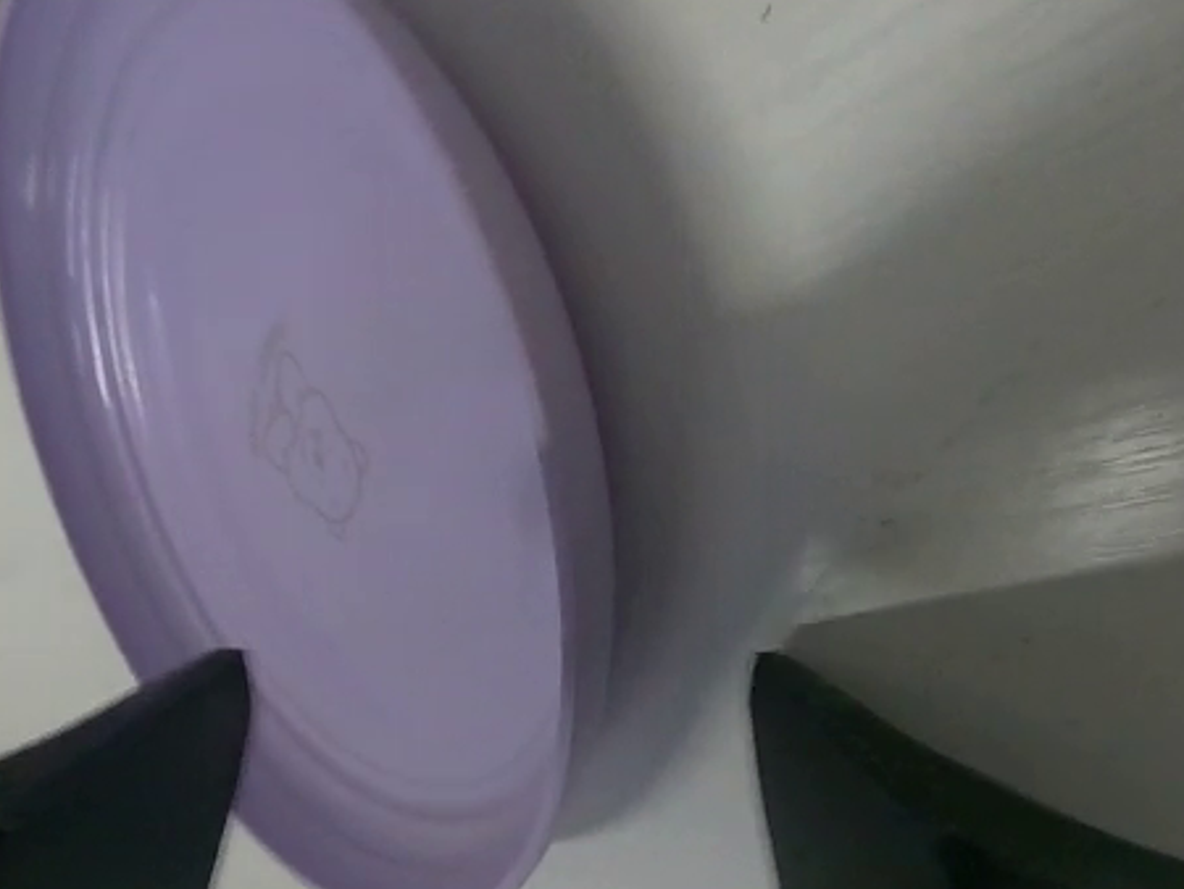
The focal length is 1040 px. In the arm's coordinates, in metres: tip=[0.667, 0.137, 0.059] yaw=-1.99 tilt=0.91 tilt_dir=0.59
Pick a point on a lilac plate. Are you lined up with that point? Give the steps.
Lilac plate: at (298, 377)
Where the gripper would land, going straight down: (635, 609)
Offset right in the image ≈ -0.087 m
Offset up in the image ≈ 0.021 m
Image right, in the arm's axes = (cos(yaw), sin(yaw)) = (cos(-1.99), sin(-1.99)) = (-0.407, -0.913)
Image up, in the arm's axes = (-sin(yaw), cos(yaw)) = (0.913, -0.407)
Move = offset right · image right + offset up · image up = -0.087 · (-0.407, -0.913) + 0.021 · (0.913, -0.407) = (0.055, 0.071) m
New position = tip + move = (0.667, 0.137) + (0.055, 0.071) = (0.722, 0.208) m
Distance to move = √(0.055² + 0.071²) = 0.090 m
Lined up (within 0.02 m)? 0.090 ≥ 0.02, so no
